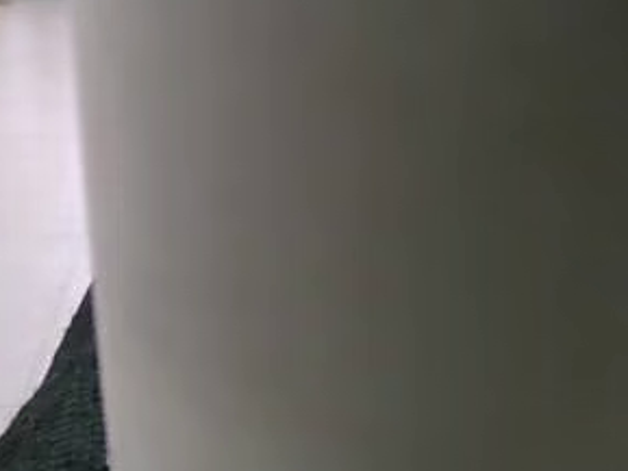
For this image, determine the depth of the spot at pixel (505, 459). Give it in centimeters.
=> Roughly 6.1 centimeters from the viewpoint.
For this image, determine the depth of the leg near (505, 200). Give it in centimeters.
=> Roughly 5.4 centimeters from the viewpoint.
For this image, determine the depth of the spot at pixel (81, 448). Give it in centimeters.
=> Roughly 7.5 centimeters from the viewpoint.
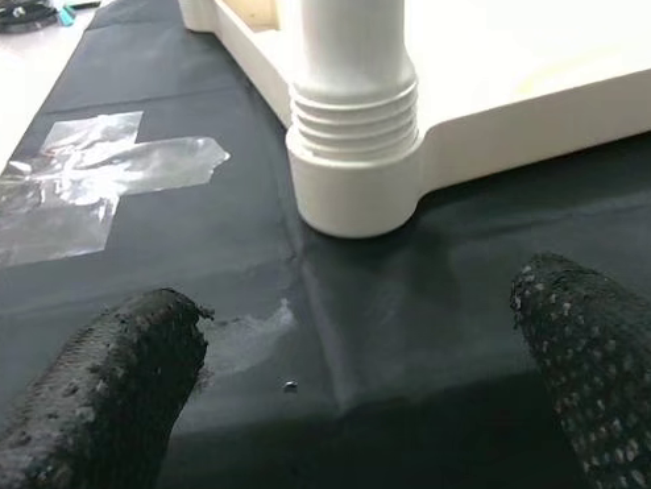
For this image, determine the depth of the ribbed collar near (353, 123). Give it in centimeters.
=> Roughly 18.0 centimeters from the viewpoint.
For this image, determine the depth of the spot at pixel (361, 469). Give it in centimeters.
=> Roughly 14.9 centimeters from the viewpoint.
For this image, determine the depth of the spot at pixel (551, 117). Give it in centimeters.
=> Roughly 22.1 centimeters from the viewpoint.
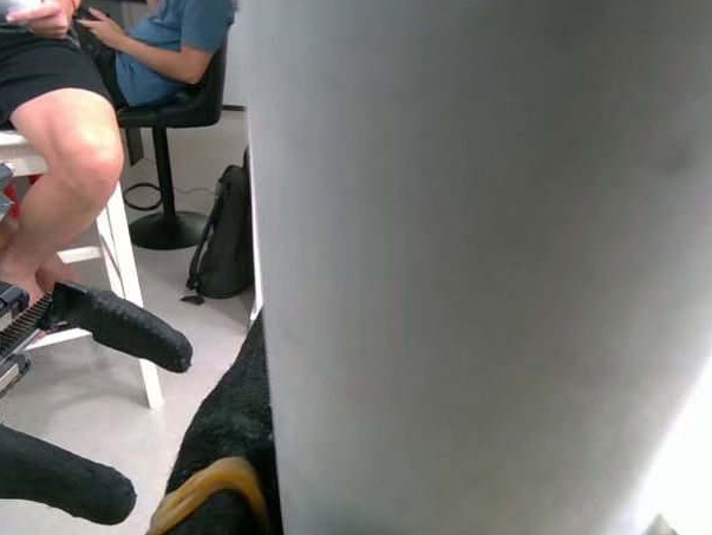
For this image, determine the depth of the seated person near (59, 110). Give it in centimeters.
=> Roughly 80.4 centimeters from the viewpoint.
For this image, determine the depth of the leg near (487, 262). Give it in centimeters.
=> Roughly 5.2 centimeters from the viewpoint.
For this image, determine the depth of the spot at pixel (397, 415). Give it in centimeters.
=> Roughly 5.9 centimeters from the viewpoint.
